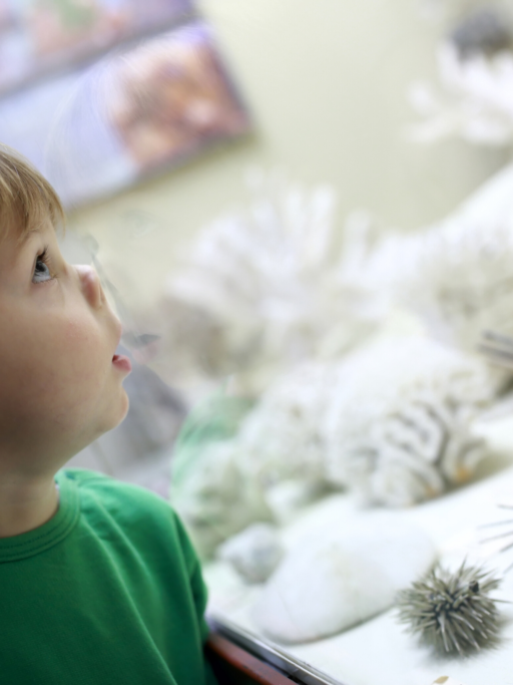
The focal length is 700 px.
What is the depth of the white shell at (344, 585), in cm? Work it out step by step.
Edges: (252, 617), (428, 534)
True span ≈ 18.6 cm
Span in the image = √((428 − 252)² + (617 − 534)²) = 195 px
Depth = focal length × true span ÷ span in the image = 700 × 18.6 ÷ 195 = 66.8 cm
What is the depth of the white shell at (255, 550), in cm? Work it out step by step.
Edges: (275, 528), (235, 571)
True span ≈ 6.9 cm
Span in the image = √((275 − 235)² + (571 − 528)²) = 59 px
Depth = focal length × true span ÷ span in the image = 700 × 6.9 ÷ 59 = 81.9 cm
